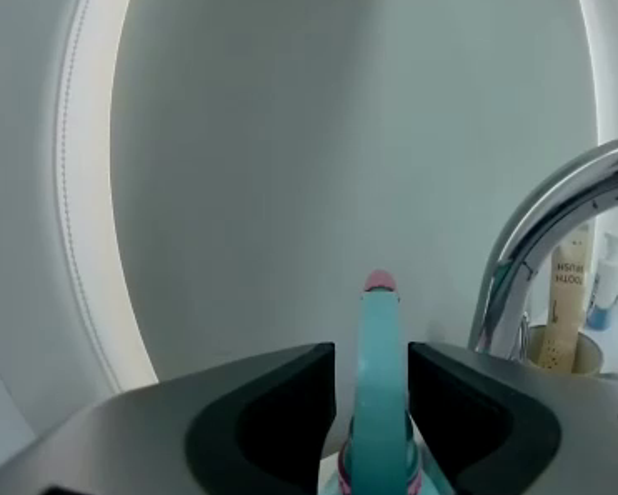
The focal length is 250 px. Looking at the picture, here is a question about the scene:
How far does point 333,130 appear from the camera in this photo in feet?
0.896

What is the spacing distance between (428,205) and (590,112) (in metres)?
0.835

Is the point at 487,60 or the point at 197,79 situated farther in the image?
the point at 487,60

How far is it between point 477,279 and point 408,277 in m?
0.161

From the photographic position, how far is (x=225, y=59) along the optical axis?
23.0cm

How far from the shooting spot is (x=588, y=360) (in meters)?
0.125

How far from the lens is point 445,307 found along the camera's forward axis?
0.372 metres

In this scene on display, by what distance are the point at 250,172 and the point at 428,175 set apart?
23.8cm

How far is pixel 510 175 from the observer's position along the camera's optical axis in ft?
1.198

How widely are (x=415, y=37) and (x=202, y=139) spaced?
319mm

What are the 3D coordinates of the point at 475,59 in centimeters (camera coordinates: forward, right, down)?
(29.7, 26.9, -33.0)

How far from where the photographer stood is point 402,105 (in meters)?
0.286

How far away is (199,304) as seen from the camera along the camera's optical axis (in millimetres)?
276

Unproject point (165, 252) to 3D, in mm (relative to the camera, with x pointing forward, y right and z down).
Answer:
(258, -147, 7)

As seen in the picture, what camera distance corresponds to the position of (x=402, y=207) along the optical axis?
0.316 meters

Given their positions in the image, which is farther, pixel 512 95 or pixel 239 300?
pixel 512 95

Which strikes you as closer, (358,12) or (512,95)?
(358,12)
